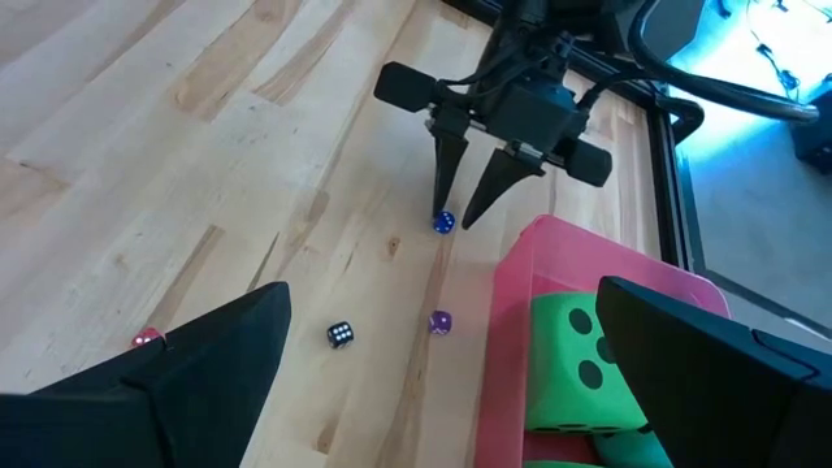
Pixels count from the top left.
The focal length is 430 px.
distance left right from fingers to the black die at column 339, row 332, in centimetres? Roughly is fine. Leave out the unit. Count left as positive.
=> 6
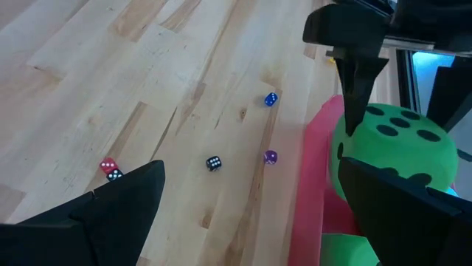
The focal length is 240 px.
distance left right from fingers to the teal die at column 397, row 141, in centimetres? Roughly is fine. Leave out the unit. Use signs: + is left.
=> -12
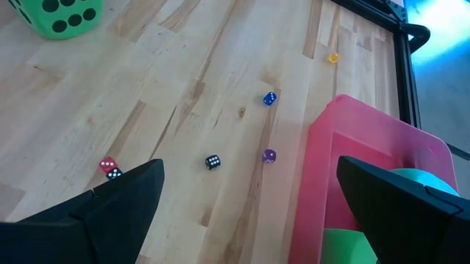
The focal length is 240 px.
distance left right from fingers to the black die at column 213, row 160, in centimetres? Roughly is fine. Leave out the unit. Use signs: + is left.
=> 3
